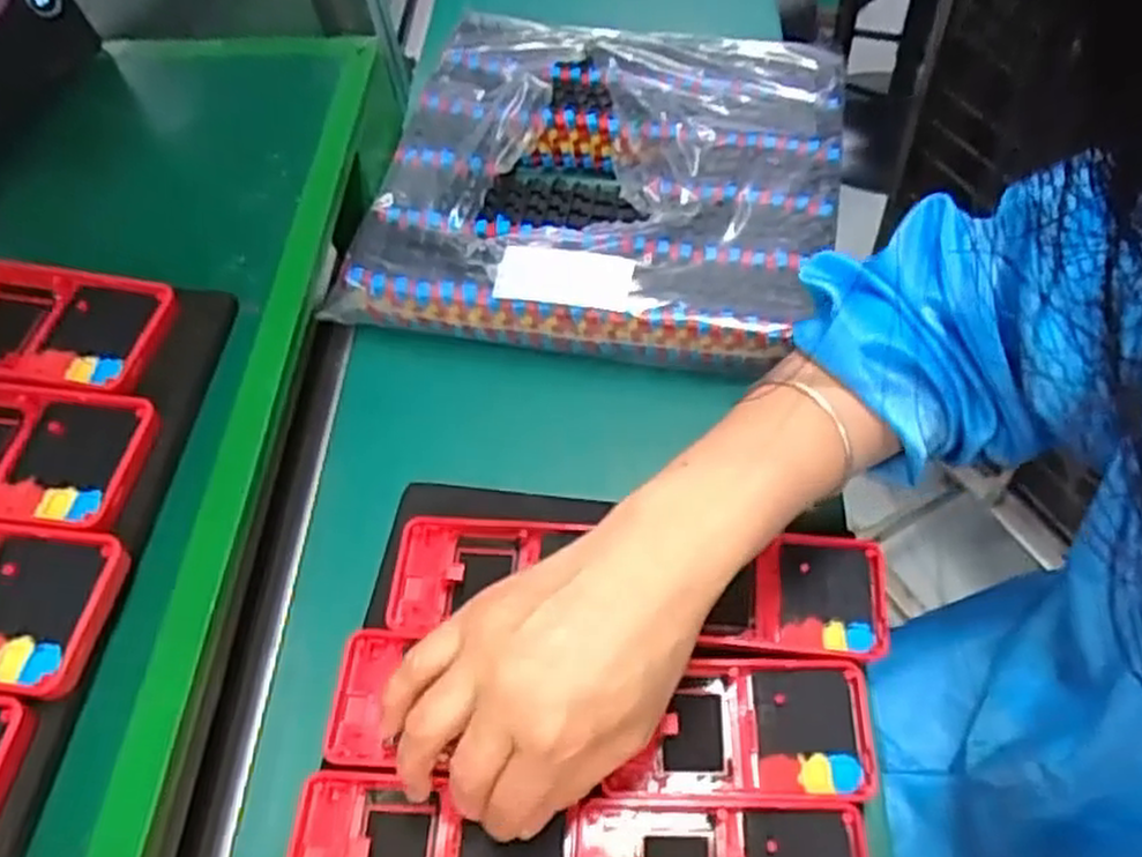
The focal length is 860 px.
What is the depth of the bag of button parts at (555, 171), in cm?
57.7
